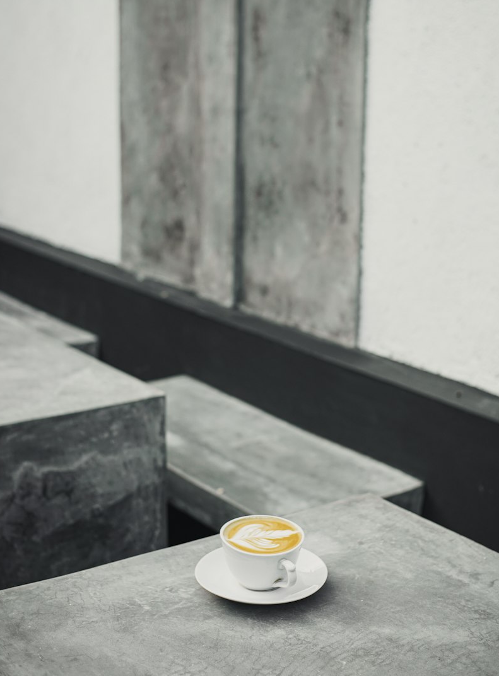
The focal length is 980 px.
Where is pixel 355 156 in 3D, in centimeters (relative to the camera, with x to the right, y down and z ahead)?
(31, -53, 288)

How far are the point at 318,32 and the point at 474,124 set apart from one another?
683 millimetres

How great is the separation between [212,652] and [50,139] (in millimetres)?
3592

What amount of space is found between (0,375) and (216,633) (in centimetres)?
121

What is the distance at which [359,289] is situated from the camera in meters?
2.96

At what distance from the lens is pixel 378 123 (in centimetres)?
281

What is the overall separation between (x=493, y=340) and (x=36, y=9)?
2.96 metres

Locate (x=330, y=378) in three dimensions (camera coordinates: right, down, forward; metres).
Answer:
(0.25, 0.12, 2.96)

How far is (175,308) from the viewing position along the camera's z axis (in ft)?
11.9

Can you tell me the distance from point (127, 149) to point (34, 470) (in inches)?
81.0

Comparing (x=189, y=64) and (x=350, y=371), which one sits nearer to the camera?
(x=350, y=371)

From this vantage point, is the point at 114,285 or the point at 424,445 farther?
the point at 114,285

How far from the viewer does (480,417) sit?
8.14ft

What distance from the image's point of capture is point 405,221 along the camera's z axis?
2759 mm

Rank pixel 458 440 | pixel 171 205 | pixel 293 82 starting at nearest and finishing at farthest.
pixel 458 440 → pixel 293 82 → pixel 171 205

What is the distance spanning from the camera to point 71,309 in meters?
4.32

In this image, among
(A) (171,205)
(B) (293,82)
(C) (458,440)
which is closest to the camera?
(C) (458,440)

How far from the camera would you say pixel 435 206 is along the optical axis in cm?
265

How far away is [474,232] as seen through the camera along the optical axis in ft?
8.36

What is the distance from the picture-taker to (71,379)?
2.39m

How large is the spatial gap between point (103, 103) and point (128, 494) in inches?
88.5

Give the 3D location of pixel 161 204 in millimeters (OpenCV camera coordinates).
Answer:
(-335, -510, 3780)

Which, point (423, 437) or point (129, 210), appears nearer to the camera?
point (423, 437)
